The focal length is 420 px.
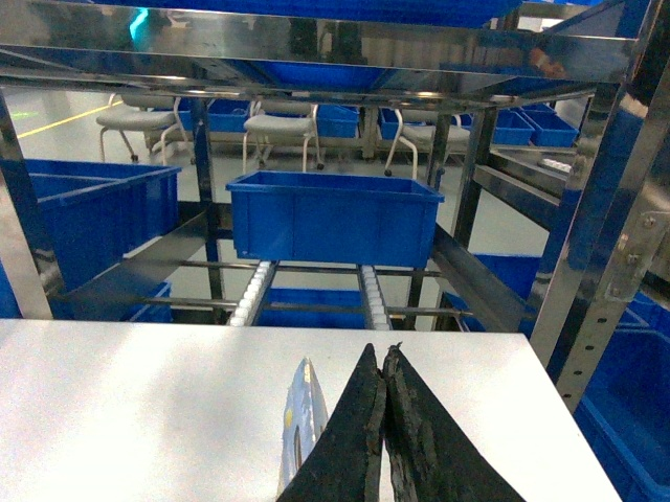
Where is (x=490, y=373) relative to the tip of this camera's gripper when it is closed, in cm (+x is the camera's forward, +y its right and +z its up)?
(37.8, 15.4, -10.7)

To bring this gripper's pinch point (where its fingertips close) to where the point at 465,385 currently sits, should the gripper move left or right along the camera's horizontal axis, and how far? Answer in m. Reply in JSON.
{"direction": "right", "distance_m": 0.121}

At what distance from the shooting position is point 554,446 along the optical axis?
1.314 feet

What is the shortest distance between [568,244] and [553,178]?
343 mm

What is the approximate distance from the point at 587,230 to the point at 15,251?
650mm

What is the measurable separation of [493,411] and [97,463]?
375 millimetres

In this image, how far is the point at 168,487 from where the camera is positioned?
342 mm

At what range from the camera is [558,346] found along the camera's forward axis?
0.62 meters

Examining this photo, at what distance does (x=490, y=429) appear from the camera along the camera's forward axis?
415 millimetres

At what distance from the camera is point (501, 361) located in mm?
496

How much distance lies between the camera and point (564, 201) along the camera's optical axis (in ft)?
1.57

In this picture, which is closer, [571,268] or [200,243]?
[571,268]

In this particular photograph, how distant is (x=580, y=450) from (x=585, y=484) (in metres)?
0.04

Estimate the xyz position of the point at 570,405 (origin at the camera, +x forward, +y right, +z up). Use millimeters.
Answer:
(653, 346, -226)

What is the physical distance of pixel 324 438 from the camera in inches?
2.73

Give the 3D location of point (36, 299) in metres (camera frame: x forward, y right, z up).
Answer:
(0.508, -0.381, -0.048)

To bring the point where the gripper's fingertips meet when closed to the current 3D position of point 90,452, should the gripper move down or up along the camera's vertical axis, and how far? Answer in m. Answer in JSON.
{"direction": "down", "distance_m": 0.148}

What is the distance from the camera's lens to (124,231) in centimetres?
88.6

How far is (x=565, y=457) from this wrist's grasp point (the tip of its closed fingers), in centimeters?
38.4

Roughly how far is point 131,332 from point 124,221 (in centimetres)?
46.2

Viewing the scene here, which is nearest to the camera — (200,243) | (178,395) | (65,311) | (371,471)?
(371,471)

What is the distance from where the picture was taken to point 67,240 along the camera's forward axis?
0.68 meters

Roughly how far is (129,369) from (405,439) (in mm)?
463

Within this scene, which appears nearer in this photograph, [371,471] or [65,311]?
[371,471]

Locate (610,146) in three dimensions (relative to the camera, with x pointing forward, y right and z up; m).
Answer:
(0.424, 0.267, 0.115)

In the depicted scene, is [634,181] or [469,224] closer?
[634,181]

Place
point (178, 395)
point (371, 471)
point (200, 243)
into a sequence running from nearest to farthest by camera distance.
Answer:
point (371, 471) < point (178, 395) < point (200, 243)
